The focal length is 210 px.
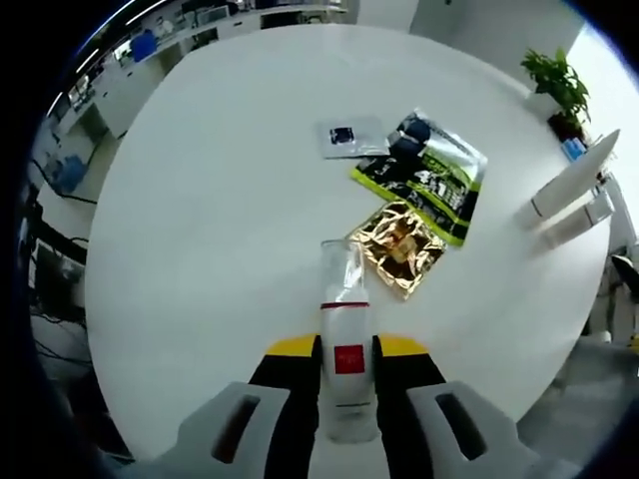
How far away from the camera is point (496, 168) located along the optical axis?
0.214 m

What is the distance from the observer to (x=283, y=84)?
0.759 ft

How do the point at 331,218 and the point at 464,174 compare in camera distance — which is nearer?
the point at 331,218

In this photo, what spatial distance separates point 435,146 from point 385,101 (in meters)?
0.097

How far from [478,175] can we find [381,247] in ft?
0.538

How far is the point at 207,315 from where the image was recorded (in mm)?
125

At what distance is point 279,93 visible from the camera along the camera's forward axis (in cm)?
22.0

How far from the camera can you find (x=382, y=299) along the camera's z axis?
0.470 ft

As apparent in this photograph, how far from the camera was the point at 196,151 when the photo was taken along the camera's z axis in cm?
17.6

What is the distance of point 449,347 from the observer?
5.27 inches

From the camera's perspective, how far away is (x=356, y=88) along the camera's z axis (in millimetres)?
238

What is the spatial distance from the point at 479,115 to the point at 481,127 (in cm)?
5.1

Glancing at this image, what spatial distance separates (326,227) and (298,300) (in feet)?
0.191

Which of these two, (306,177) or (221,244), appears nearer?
(221,244)

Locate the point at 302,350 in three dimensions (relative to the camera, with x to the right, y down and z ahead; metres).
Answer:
(-0.017, 0.049, 0.090)

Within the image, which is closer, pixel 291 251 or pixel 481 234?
pixel 291 251

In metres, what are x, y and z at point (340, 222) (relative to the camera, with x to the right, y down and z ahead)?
(0.001, -0.018, 0.161)

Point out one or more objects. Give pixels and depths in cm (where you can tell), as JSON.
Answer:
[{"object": "white round table", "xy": [220, 200], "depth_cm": 15.8}, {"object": "red label", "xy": [345, 349], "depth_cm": 9.9}, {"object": "tube", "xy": [571, 180]}]
